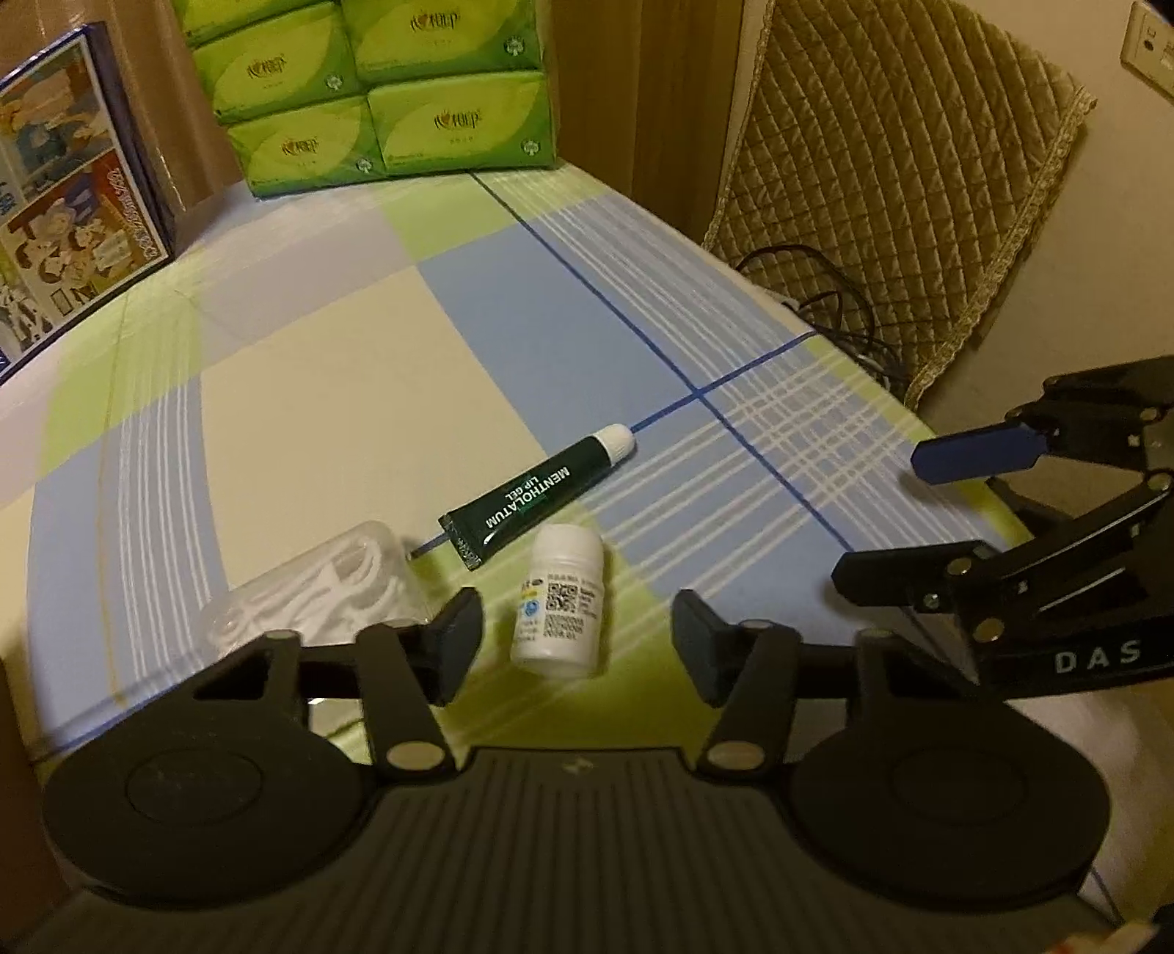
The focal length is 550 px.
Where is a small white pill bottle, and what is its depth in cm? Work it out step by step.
Position in the image: (560, 607)
Opposite edges: (520, 595), (603, 606)
Size in pixels = sqrt((603 - 520)**2 + (606 - 595)**2) = 84 px
True size ~ 2.7 cm
Distance from the camera = focal length * true size / size in pixels = 550 * 2.7 / 84 = 17.7 cm
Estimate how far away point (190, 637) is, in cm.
17.6
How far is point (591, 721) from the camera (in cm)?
16.8
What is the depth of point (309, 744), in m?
0.057
